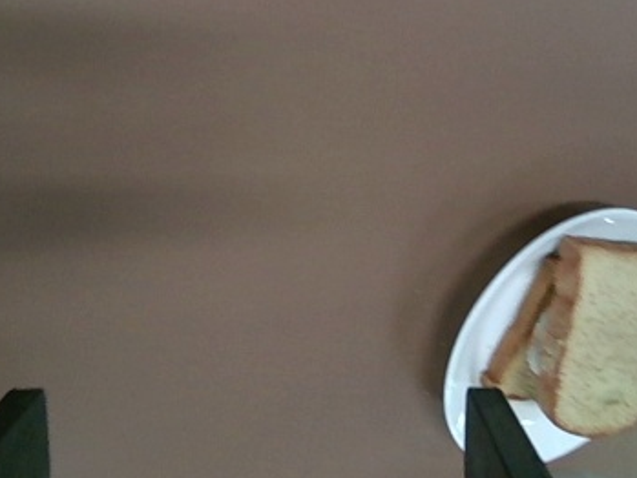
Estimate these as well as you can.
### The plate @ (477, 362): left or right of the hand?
Right

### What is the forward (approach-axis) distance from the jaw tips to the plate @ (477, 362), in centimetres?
35.1 centimeters

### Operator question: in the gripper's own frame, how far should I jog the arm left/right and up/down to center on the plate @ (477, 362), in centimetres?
Right 13.9 centimeters / down 13.8 centimeters

